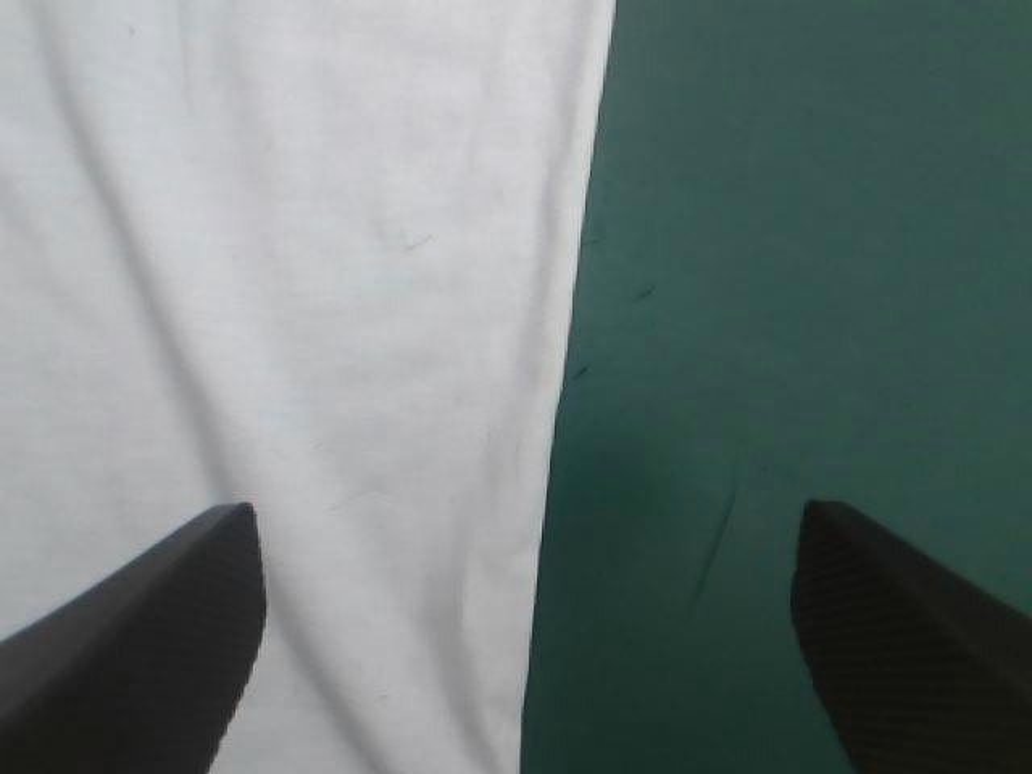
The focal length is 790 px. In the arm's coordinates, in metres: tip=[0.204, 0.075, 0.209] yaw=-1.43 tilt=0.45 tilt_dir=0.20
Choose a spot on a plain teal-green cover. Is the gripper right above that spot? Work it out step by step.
Plain teal-green cover: at (803, 299)
Where the gripper would land: (527, 487)
Offset right in the picture ≈ 0.086 m
Offset up in the picture ≈ 0.060 m
Picture right, in the arm's axes = (cos(yaw), sin(yaw)) = (cos(-1.43), sin(-1.43)) = (0.140, -0.990)
Picture up, in the arm's axes = (-sin(yaw), cos(yaw)) = (0.990, 0.140)
Move = offset right × picture right + offset up × picture up = 0.086 × (0.140, -0.990) + 0.060 × (0.990, 0.140) = (0.071, -0.077) m
New position = tip + move = (0.204, 0.075) + (0.071, -0.077) = (0.275, -0.002) m
Length of the move = √(0.071² + (-0.077)²) = 0.105 m
Lined up (within 0.02 m)? 0.105 ≥ 0.02, so no
